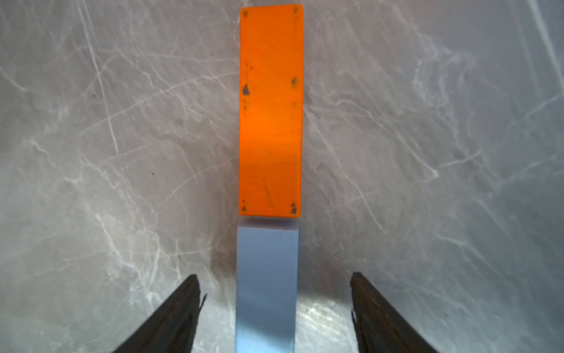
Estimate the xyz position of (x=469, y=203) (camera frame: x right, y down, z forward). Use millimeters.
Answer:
(95, 14, 96)

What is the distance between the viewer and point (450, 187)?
0.097m

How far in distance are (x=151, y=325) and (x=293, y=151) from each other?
0.078 metres

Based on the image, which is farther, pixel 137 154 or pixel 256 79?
pixel 137 154

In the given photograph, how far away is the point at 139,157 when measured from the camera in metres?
0.110

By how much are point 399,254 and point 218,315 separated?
0.101 m

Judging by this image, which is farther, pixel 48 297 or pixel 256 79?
pixel 48 297

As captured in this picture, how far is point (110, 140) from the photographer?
11.1cm

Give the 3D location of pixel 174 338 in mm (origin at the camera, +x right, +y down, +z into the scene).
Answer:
(-40, 61, 78)

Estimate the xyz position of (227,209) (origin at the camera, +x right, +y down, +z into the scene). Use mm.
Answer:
(-26, 19, 107)

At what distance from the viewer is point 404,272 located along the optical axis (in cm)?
10.0

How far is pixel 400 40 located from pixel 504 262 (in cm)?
11.3

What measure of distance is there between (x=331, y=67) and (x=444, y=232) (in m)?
0.095

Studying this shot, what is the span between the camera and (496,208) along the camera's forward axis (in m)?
0.095

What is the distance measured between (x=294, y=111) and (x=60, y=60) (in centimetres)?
13.8

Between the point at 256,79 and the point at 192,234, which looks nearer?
the point at 256,79

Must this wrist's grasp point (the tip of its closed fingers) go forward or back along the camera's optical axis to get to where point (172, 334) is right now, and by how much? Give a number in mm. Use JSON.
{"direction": "back", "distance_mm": 23}

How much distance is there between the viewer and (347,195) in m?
0.101

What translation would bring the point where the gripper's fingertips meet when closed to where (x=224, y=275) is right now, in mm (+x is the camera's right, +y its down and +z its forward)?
(-29, 2, 13)

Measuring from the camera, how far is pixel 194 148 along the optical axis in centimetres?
10.7

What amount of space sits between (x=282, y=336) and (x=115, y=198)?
111 mm

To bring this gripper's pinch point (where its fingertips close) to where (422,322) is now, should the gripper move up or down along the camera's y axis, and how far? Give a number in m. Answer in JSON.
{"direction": "down", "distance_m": 0.020}

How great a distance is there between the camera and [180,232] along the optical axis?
109 mm

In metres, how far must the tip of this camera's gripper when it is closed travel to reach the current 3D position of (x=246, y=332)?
0.024

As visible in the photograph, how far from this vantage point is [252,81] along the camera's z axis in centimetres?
8.9
